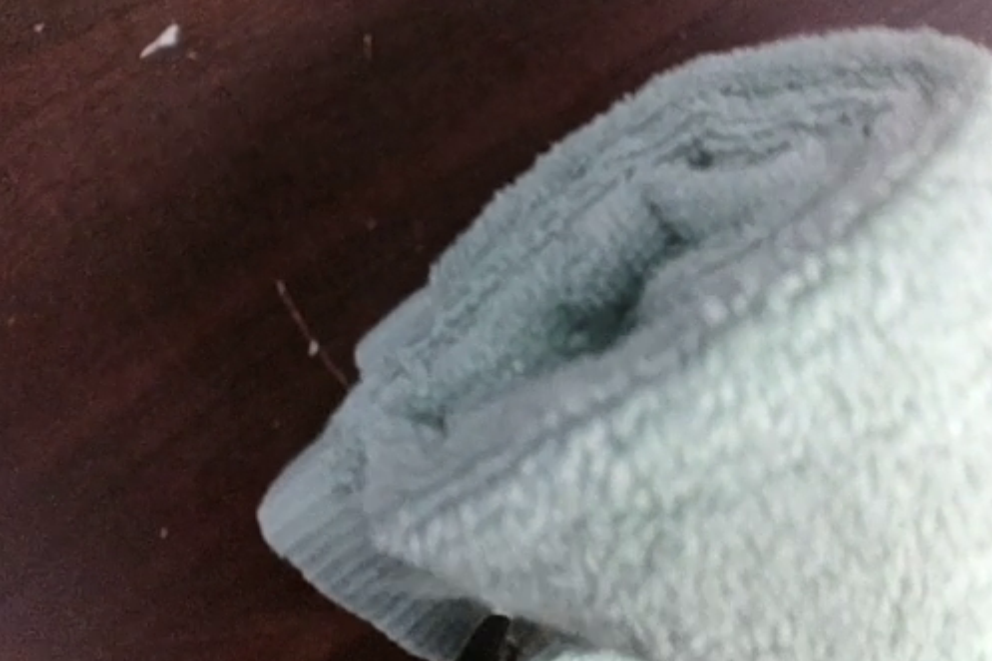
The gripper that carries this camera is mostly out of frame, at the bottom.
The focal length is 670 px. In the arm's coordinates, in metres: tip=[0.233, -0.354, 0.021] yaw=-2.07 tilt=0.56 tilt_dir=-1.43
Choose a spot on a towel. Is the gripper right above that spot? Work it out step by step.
Towel: at (697, 418)
Where the gripper would land: (593, 646)
Error right in the image ≈ -0.008 m, ignoring height (the point only appears right of the landing spot because of the viewpoint)
Error up in the image ≈ 0.047 m
Image right, in the arm's axes = (cos(yaw), sin(yaw)) = (cos(-2.07), sin(-2.07)) = (-0.479, -0.878)
Image up, in the arm's axes = (-sin(yaw), cos(yaw)) = (0.878, -0.479)
Move = error right × image right + error up × image up = -0.008 × (-0.479, -0.878) + 0.047 × (0.878, -0.479) = (0.045, -0.015) m
New position = tip + move = (0.233, -0.354) + (0.045, -0.015) = (0.278, -0.369) m
Distance to move = √(0.045² + (-0.015)²) = 0.047 m
Lined up (within 0.02 m)? 0.047 ≥ 0.02, so no
